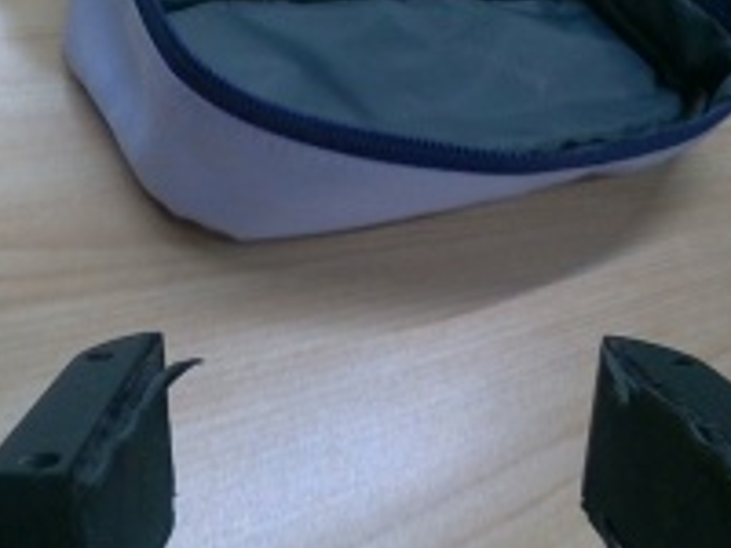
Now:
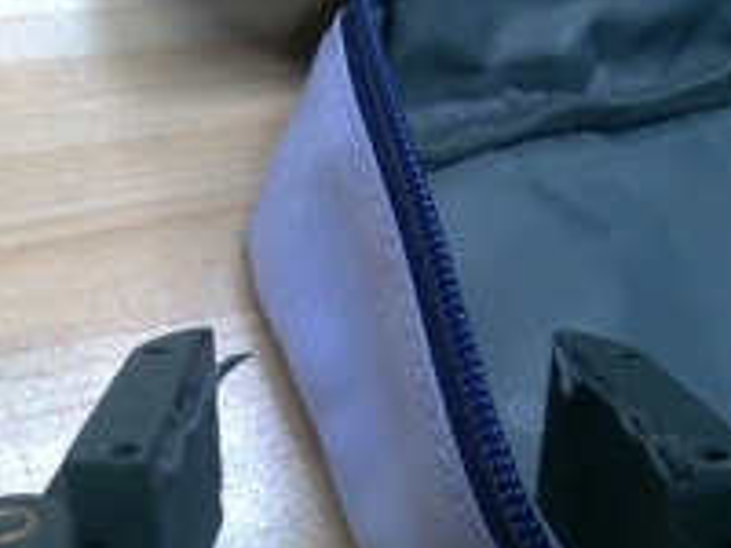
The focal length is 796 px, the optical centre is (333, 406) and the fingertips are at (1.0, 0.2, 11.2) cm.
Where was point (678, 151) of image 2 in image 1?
[345, 13]
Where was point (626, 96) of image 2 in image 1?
out of view
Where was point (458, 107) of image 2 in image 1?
out of view
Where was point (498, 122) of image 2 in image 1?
out of view
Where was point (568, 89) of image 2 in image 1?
out of view
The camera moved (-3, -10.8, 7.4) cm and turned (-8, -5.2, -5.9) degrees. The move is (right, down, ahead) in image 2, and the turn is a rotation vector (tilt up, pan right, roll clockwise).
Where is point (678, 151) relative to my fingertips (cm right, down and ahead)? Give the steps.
In image 1: (345, 13)
Lens distortion: small
Without the rotation = (345, 13) rotated by (8, 5.2, 5.9) degrees = (472, -133)
Disparity in y = -133 − 151 = -284 px
Pixels from centre = -133 − 406 = -539 px
Depth = (focal length × move down − pixels from centre × move ahead) / disparity = (796 × (-10.8) − (-539) × 7.4) / (-284) = (-8596.8 − (-3988.6)) / (-284) = -4608.2 / (-284) = 16.2 cm
Right of the camera = (x − centre x) × depth / focal length = (678 − 333) × 16.2 / 796 = 7.0 cm
Down from the camera = (y − centre y) × depth / focal length = (151 − 406) × 16.2 / 796 = -5.2 cm
Offset = (right, down, depth) − fingertips = (7.0, -5.2, 16.2) − (1.0, 0.2, 11.2) = (6.0, -5.4, 5.0) cm
Would closing now pinch that exact spot? no
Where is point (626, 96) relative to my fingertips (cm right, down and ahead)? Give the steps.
In image 1: out of view, so can't triangulate
Estimated depth ≈ 15.9 cm
Right of the camera = (x − centre x) × depth / focal length = (626 − 333) × 15.9 / 796 = 5.9 cm
Down from the camera = (y − centre y) × depth / focal length = (96 − 406) × 15.9 / 796 = -6.2 cm
Offset = (right, down, depth) − fingertips = (5.9, -6.2, 15.9) − (1.0, 0.2, 11.2) = (4.9, -6.4, 4.7) cm
Would closing now pinch that exact spot? no
